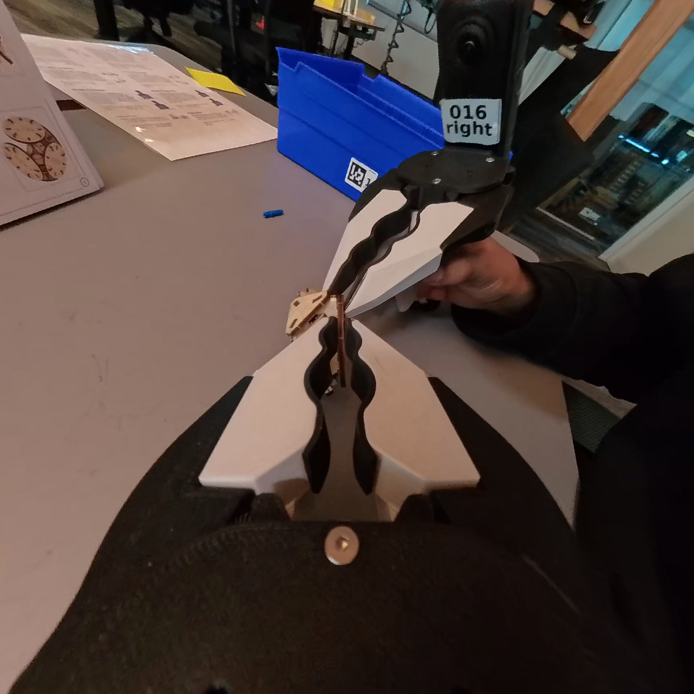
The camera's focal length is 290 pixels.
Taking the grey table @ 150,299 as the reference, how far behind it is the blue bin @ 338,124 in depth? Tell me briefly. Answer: Approximately 5.6 inches.
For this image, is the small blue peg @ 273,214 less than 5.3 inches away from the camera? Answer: No
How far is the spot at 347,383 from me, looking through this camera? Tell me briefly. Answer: The spot at 347,383 sits about 8.3 inches away.
